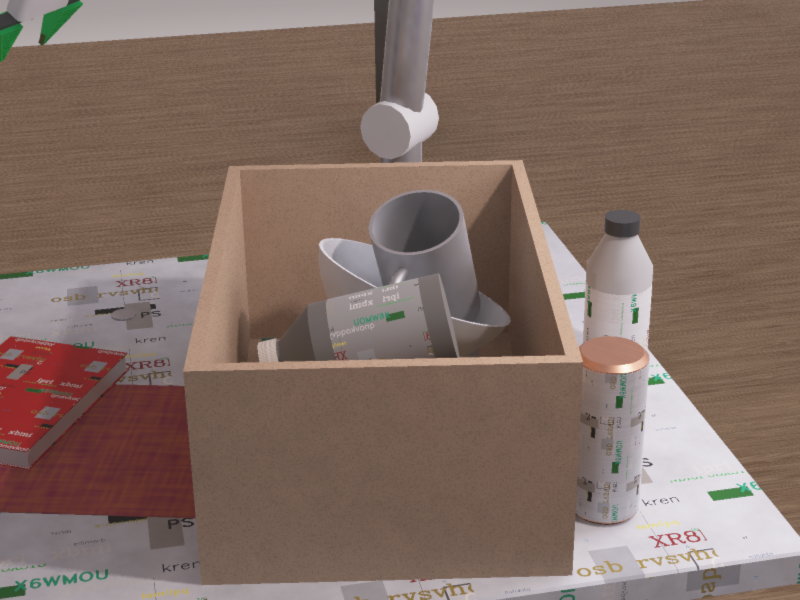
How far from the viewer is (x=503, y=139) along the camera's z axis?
4.443 meters

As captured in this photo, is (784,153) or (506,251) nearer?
(506,251)

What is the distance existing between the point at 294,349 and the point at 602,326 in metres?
0.324

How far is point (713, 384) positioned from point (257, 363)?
2231mm

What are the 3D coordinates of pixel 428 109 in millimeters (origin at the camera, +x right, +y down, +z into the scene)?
(28, -187, 1423)

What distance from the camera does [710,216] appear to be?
387.1cm

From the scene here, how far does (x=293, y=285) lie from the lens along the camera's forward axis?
4.335 feet

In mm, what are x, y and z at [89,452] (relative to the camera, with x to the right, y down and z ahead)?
(-251, 123, 1171)

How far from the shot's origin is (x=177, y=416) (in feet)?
4.006

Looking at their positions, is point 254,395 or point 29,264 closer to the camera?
point 254,395

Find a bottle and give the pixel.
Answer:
[371,326]

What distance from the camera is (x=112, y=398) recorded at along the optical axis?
1250mm

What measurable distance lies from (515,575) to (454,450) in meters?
0.112

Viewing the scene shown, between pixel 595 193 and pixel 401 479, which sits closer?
pixel 401 479

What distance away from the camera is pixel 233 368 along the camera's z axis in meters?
0.941

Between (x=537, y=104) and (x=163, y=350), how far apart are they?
11.643 feet

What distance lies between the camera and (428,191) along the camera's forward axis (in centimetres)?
117.6

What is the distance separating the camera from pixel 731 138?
442.8 cm

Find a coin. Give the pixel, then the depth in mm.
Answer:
[123, 314], 1395 mm
